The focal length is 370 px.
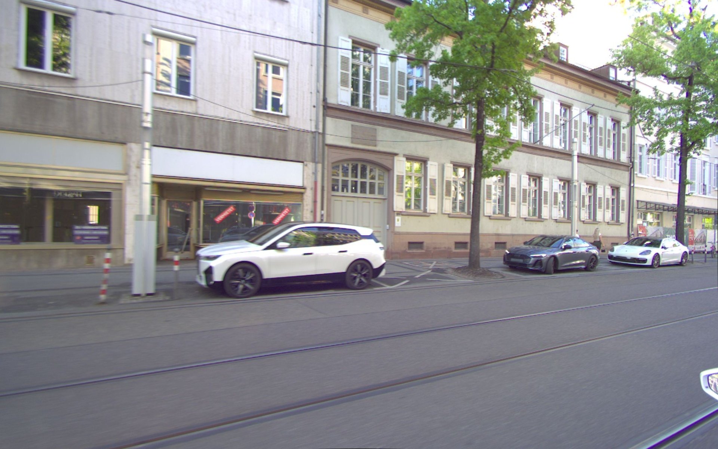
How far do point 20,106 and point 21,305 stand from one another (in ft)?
21.6

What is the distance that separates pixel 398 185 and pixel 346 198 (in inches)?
101

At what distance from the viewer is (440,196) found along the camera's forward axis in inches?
710

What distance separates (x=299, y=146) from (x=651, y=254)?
56.8 feet

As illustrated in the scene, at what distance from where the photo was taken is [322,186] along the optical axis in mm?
14806

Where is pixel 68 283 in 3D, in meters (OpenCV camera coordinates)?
(-7.07, 1.30, 8.90)

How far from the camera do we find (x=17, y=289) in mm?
8122

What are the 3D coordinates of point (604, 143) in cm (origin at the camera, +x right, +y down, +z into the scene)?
(1672, -553, 2531)

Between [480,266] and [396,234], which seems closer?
[480,266]

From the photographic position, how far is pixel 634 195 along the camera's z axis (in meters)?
27.3

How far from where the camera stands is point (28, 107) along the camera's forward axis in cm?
1042

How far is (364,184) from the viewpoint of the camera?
1888cm

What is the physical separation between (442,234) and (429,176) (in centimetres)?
280

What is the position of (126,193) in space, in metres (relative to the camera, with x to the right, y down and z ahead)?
(-7.40, -1.02, 11.59)

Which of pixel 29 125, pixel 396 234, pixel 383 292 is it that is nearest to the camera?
pixel 383 292

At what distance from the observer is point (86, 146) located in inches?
438

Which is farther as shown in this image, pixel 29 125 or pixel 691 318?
pixel 29 125

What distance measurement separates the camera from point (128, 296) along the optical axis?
7.79 metres

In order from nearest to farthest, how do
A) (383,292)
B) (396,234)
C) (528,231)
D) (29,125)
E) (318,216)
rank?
(383,292) < (29,125) < (318,216) < (396,234) < (528,231)

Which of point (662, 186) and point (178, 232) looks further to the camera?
point (662, 186)

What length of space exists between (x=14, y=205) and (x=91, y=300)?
555 inches

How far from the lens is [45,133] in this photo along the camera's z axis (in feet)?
34.9

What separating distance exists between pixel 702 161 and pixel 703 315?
3701 centimetres
